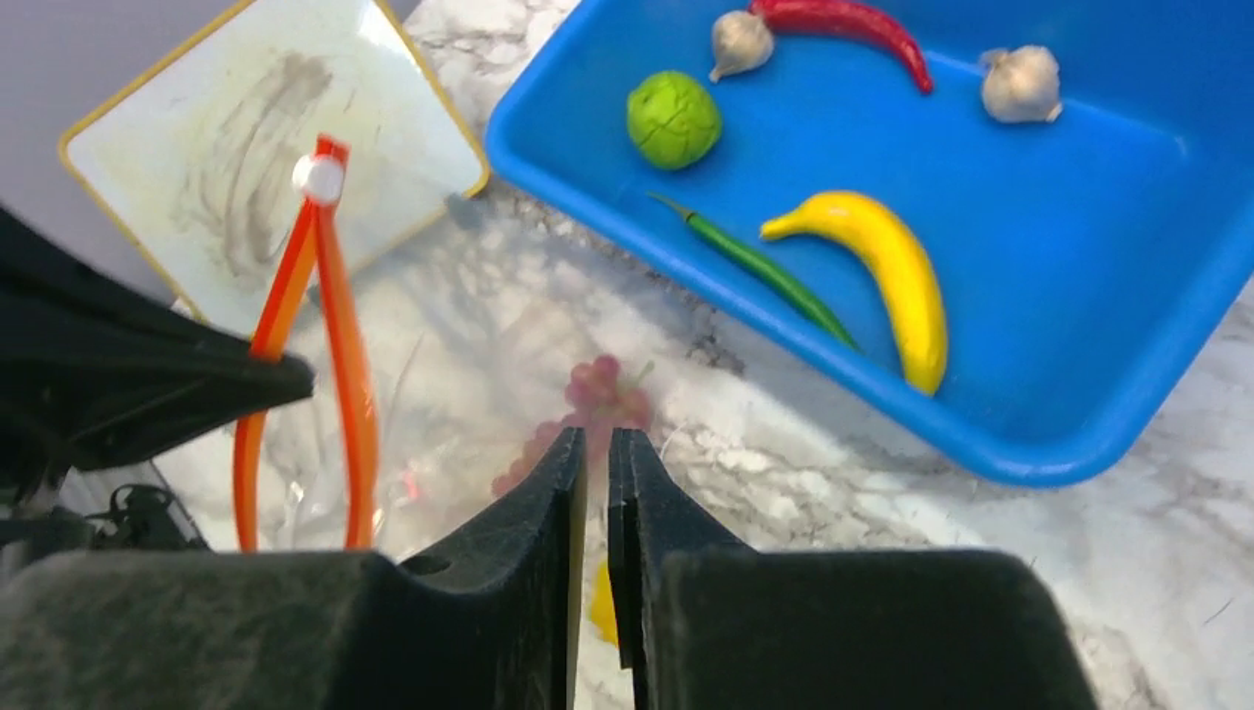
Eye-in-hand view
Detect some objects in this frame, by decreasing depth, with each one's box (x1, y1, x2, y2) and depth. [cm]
1. white cutting board: [61, 0, 488, 334], 52.3 cm
2. garlic bulb: [710, 10, 775, 81], 48.2 cm
3. red grape bunch: [492, 354, 654, 497], 46.8 cm
4. green round vegetable: [627, 71, 722, 170], 45.1 cm
5. green chili pepper: [648, 192, 861, 352], 43.0 cm
6. garlic bulb: [980, 46, 1062, 123], 40.1 cm
7. blue plastic bin: [487, 0, 1254, 487], 38.9 cm
8. yellow object: [760, 191, 948, 396], 38.7 cm

